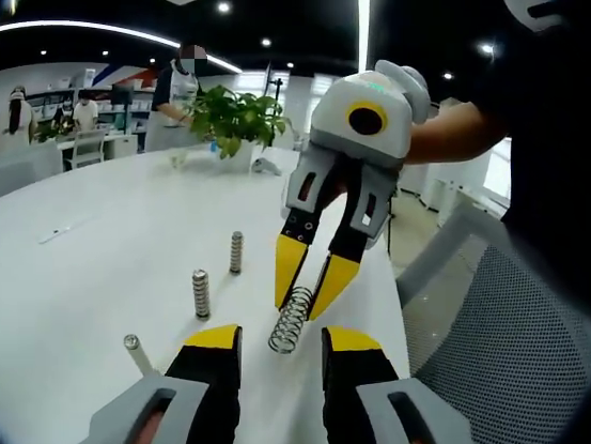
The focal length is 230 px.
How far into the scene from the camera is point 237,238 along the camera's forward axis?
0.864ft

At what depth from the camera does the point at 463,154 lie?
27.7 centimetres

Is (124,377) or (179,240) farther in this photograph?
(179,240)

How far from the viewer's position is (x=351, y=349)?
8.2 cm

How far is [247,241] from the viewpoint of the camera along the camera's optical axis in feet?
1.20

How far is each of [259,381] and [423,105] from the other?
251mm

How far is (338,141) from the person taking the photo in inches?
6.28

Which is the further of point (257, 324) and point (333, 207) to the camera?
point (333, 207)

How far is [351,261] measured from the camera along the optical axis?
14.5cm

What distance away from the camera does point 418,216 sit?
3.79 metres

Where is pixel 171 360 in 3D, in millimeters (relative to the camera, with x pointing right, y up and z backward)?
(-107, -121, -148)

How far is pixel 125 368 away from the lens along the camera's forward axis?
0.395ft

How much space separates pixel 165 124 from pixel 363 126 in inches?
60.04

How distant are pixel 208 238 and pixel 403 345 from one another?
32.2cm

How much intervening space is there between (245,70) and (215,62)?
31.51 inches

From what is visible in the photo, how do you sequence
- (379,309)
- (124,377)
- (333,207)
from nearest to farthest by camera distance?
(124,377), (379,309), (333,207)

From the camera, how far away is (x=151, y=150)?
50.24 inches

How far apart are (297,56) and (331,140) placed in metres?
5.01

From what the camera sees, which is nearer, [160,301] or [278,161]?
[160,301]

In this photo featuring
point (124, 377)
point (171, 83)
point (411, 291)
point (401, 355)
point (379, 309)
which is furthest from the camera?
point (171, 83)

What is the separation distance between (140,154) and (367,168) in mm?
1279

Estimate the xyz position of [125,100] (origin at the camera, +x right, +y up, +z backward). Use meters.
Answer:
(-2.818, 2.060, -2.558)

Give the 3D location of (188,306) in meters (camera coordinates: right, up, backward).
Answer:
(-0.115, -0.092, -0.212)
